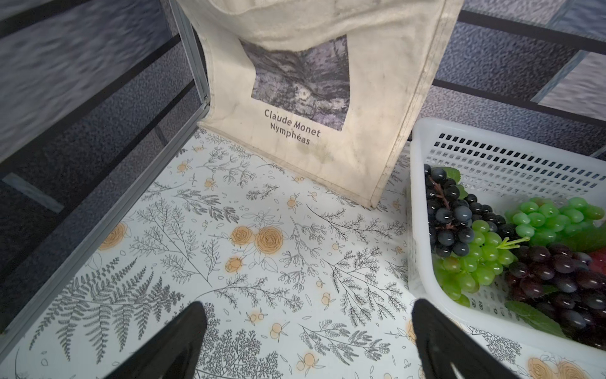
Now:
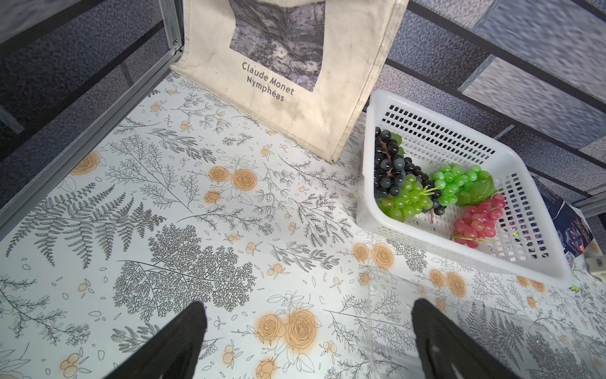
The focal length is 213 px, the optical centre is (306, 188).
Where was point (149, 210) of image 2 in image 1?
[167, 286]
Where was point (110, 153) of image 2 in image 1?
[136, 223]
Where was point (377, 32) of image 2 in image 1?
[416, 57]
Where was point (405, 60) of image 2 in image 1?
[453, 76]
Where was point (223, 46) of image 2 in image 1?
[245, 96]
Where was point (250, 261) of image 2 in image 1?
[275, 349]
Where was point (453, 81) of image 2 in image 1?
[523, 91]
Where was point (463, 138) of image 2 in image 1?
[551, 164]
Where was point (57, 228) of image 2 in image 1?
[79, 313]
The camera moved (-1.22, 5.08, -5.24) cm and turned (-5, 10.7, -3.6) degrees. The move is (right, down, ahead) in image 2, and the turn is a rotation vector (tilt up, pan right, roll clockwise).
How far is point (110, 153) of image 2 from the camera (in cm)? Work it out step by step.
Match in image 1: (136, 223)
Lens distortion: small
With the camera's turn undone = (136, 223) rotated by (5, -10.7, 3.6) degrees = (59, 195)
Disparity in x = 59 - 110 = -51 px
Pixels from centre = 59 - 306 = -247 px
Depth = (focal length * move right - pixels from centre * move ahead) / disparity = (213 * (-1.22) - (-247) * (-5.24)) / (-51) = (-259.86 - 1294.28) / (-51) = -1554.14 / (-51) = 30.5 cm
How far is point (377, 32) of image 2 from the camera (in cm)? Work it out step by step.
Match in image 1: (416, 57)
Lens distortion: small, but non-square pixels can throw off triangulation
Depth ≈ 27.3 cm
